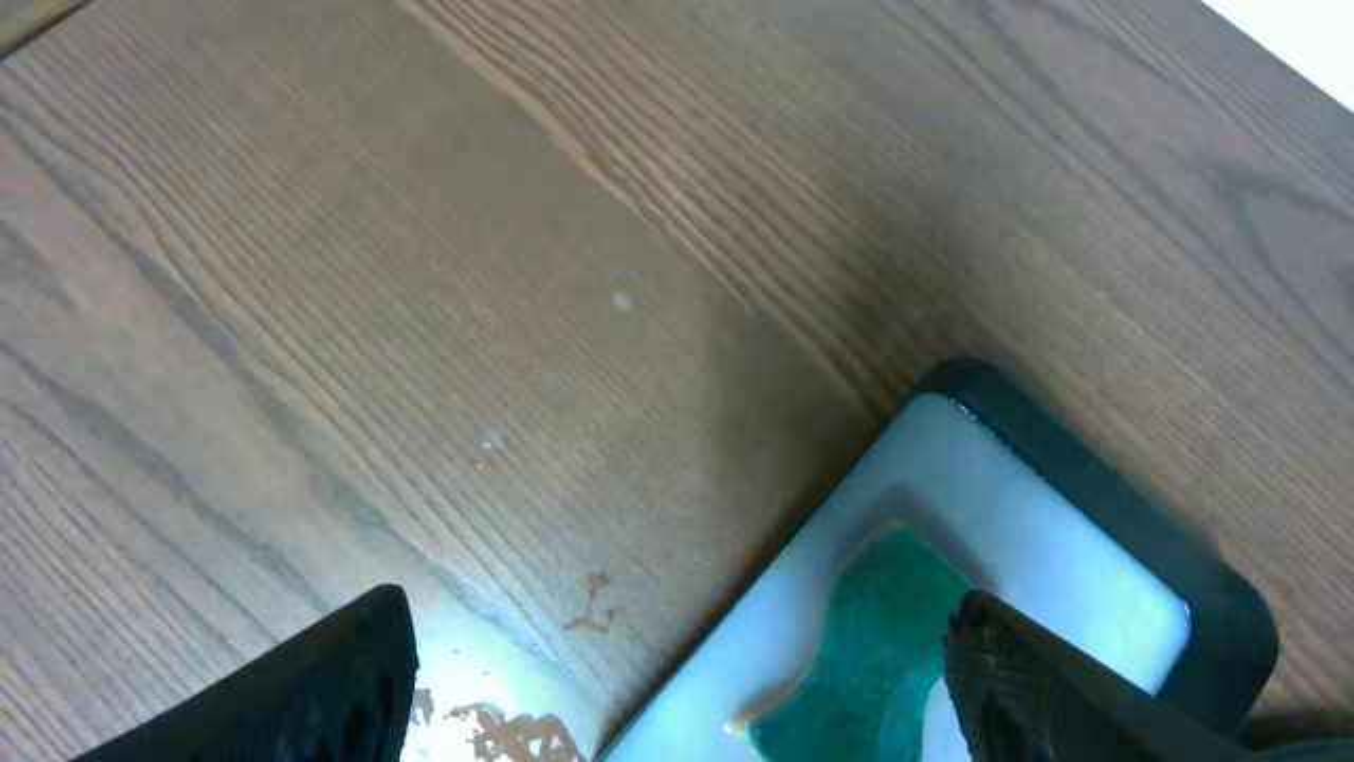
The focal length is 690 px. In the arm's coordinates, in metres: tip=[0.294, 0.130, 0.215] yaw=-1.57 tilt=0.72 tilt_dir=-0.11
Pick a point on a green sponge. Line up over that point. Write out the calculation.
Green sponge: at (849, 716)
Where the gripper would land: (632, 584)
Offset right in the picture ≈ 0.088 m
Offset up in the picture ≈ -0.050 m
Picture right, in the arm's axes = (cos(yaw), sin(yaw)) = (cos(-1.57), sin(-1.57)) = (0.001, -1.000)
Picture up, in the arm's axes = (-sin(yaw), cos(yaw)) = (1.000, 0.001)
Move = offset right × picture right + offset up × picture up = 0.088 × (0.001, -1.000) + (-0.050) × (1.000, 0.001) = (-0.050, -0.088) m
New position = tip + move = (0.294, 0.130) + (-0.050, -0.088) = (0.244, 0.042) m
Distance to move = √((-0.050)² + (-0.088)²) = 0.101 m
Lined up before moving (within 0.02 m)? 0.101 ≥ 0.02, so no
